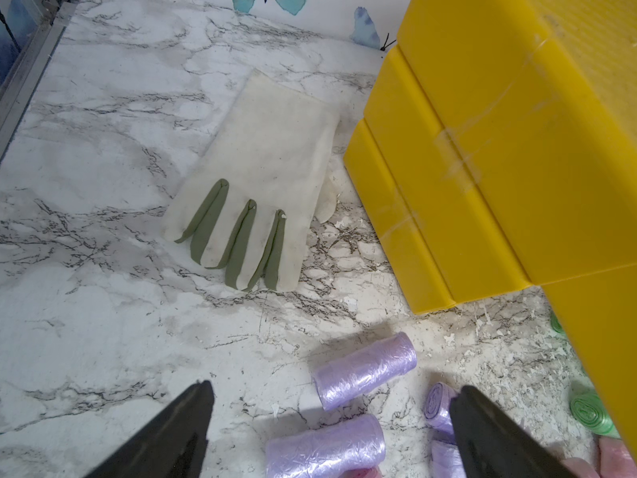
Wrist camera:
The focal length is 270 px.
left/right distance from the fingertips to the pink roll near [616, 462]
right by 301 mm
Need to align with the green roll near [587, 409]: what's my horizontal and vertical correction?
right by 282 mm, then down by 196 mm
Do I correct left or right to get aligned with the yellow drawer near [478, 264]?
right
From the tips of the fingers, how far forward along the approach axis is the green roll near [587, 409]?
122 mm
Homework: in the wrist camera image, how far above or below the gripper axis is the pink roll near [616, 462]?
down by 230 mm
If we only count the gripper's forward direction, how far is the yellow drawer near [478, 264] from the fingertips?
110 mm
Approach-axis distance from fingertips to the pink roll near [616, 462], please.
90 mm
